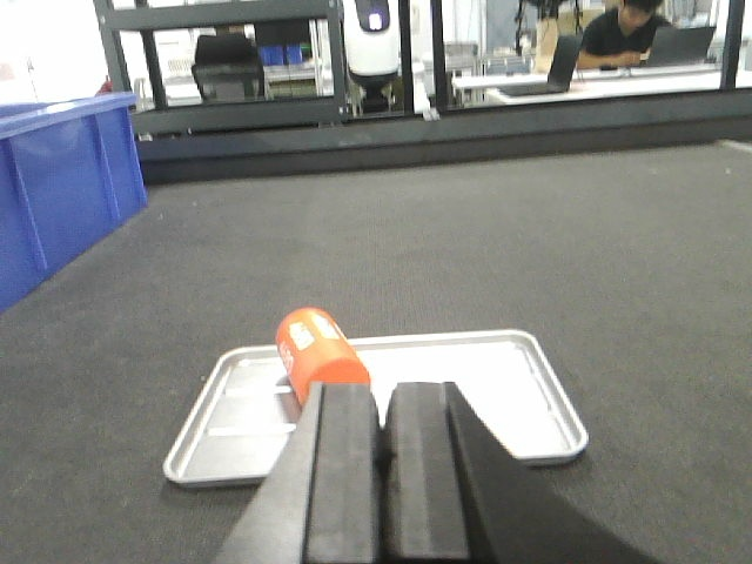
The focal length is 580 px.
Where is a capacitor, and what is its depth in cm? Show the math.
Location: (319, 350)
Endpoints: (284, 365), (346, 341)
Apparent span = √((346 - 284)² + (365 - 341)²) = 66 px
Real span ≈ 4.4 cm
Distance = focal length × real span / apparent span = 580 × 4.4 / 66 = 38.7 cm
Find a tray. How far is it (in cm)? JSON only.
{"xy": [494, 389], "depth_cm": 37.8}
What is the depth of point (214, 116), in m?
1.696
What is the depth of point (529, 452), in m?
0.319
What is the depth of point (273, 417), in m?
0.353
